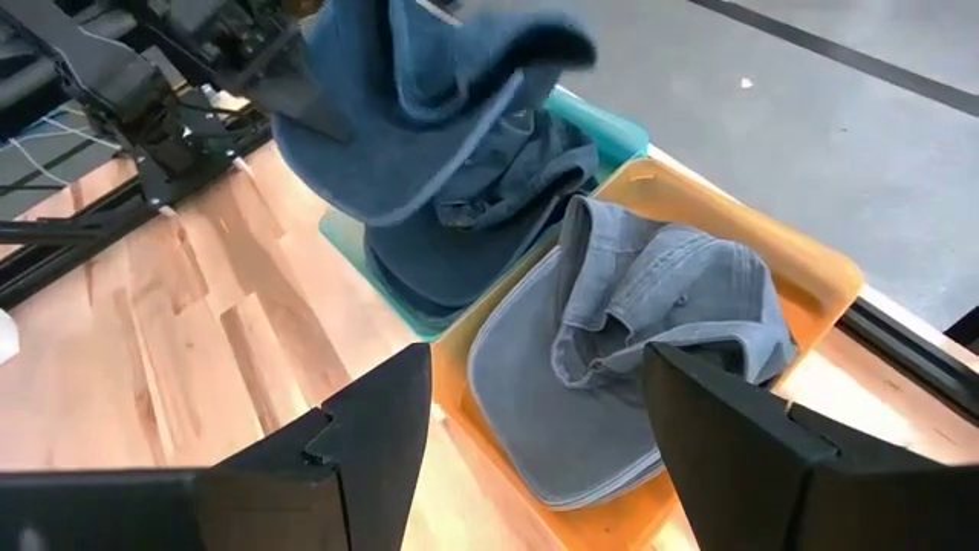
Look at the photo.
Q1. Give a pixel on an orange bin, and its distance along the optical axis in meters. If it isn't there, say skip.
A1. [820, 283], 0.328 m

